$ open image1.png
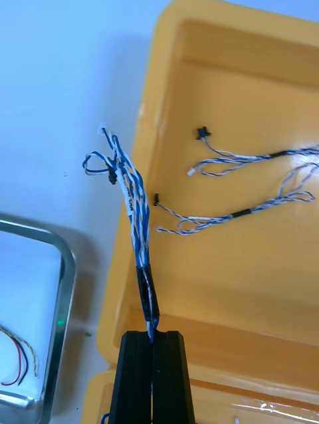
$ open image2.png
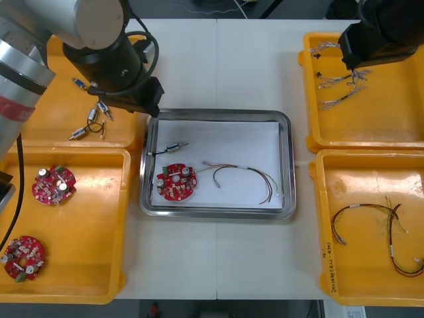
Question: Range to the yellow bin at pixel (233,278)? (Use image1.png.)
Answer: Approximately 11.4 inches.

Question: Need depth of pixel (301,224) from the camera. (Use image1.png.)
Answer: Approximately 10.8 inches.

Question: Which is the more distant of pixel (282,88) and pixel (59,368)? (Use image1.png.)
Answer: Pixel (59,368).

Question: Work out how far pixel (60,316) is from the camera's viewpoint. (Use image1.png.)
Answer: Approximately 11.4 inches.

